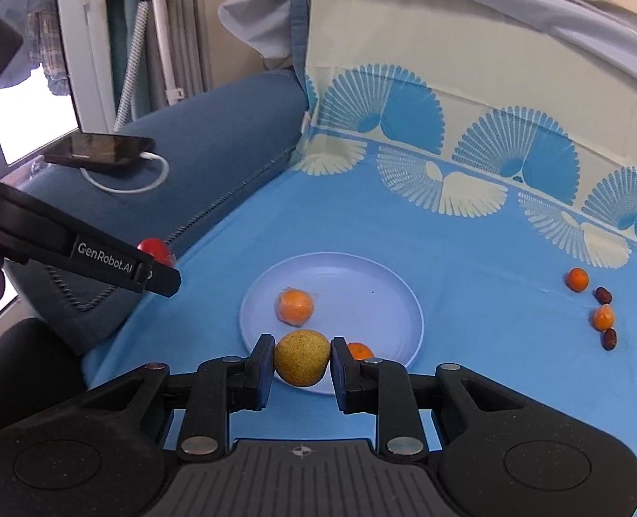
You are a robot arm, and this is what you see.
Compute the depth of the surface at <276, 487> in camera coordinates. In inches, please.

1.8

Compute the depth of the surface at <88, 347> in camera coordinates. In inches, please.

12.5

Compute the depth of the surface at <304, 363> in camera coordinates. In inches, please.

4.8

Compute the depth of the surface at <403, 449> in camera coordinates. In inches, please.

2.2

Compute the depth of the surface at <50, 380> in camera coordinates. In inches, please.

10.6

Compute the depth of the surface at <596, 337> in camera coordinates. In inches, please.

14.2

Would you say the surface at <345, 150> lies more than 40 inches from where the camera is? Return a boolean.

False

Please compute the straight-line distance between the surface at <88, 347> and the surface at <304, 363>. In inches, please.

12.7

